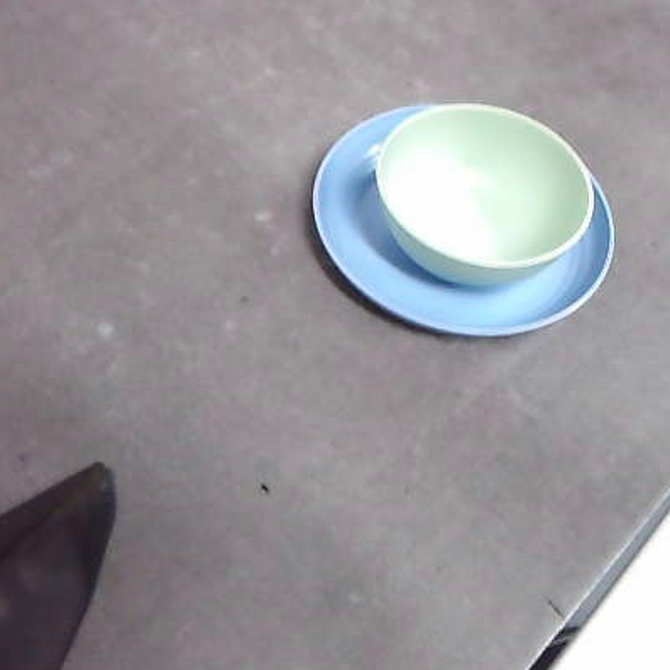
1. Estimate the straight-line distance from the gripper tips to the green bowl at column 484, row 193. (Unit: inches) No need to be exact. Digits only.
17
2. If the jaws kept going straight ahead, would they pass within 2 inches of the blue plate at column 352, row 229? Write 1 for yes and 0 for no.
0
3. Would a 29 inches advance of the TCP along its approach vector fall short of the blue plate? Write 1 for yes and 0 for no.
0
